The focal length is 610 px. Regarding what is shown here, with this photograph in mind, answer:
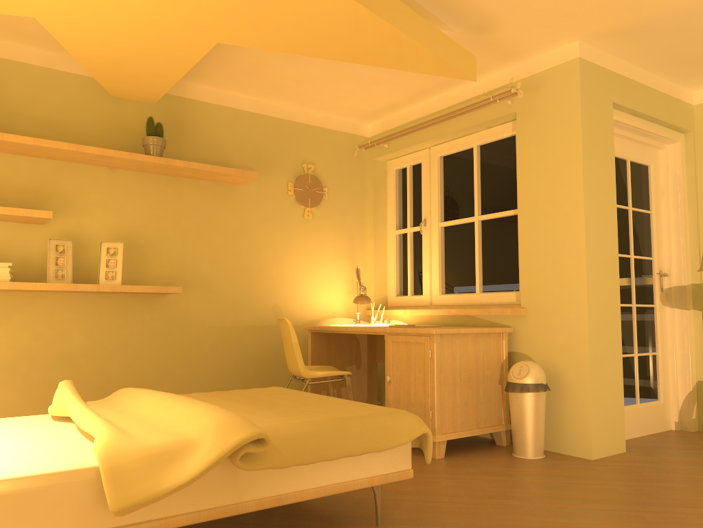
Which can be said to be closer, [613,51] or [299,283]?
[613,51]

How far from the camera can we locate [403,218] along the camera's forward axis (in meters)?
5.00

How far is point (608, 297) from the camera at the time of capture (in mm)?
3567

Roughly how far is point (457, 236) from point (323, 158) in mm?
1254

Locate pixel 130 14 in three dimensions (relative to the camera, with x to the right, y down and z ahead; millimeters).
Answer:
(-1004, -1128, 2760)

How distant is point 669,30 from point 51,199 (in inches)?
147

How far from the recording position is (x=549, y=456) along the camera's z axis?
344 cm

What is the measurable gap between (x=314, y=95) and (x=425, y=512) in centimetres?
306

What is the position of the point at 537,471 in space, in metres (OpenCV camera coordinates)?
(0.95, 1.06, 3.11)

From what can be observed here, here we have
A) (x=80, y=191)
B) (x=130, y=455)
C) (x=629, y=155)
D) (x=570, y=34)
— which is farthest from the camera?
(x=629, y=155)

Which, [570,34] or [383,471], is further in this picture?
[570,34]

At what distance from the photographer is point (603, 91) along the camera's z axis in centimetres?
369

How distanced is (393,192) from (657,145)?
1.98 meters

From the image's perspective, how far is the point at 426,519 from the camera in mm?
2387

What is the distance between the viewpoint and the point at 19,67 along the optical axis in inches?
142

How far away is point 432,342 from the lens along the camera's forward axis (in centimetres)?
345

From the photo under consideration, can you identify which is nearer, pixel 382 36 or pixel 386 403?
pixel 382 36

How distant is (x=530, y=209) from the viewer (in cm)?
378

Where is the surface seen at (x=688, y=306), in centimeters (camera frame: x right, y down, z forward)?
(236, 30, 426)

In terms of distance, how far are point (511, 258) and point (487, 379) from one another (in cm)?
86

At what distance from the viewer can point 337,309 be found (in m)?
4.85

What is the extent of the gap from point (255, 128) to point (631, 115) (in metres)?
2.60

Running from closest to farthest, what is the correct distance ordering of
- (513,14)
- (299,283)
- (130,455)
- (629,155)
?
(130,455) → (513,14) → (629,155) → (299,283)
